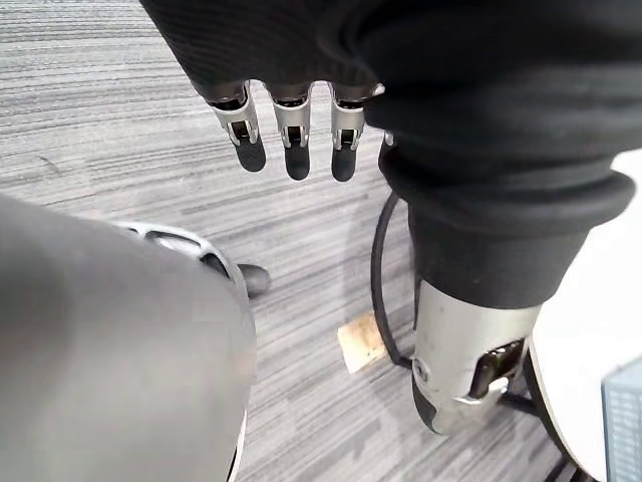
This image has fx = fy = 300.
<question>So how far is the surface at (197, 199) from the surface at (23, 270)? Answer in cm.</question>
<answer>About 45.2 cm.</answer>
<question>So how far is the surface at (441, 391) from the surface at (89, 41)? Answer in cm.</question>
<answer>About 69.8 cm.</answer>
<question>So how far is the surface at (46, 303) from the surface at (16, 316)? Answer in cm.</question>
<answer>About 1.3 cm.</answer>
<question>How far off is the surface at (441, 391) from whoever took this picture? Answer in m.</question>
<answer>About 0.148 m.</answer>
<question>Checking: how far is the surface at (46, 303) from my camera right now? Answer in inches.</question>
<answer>About 4.5 in.</answer>
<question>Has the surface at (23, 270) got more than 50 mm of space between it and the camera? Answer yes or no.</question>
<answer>Yes.</answer>
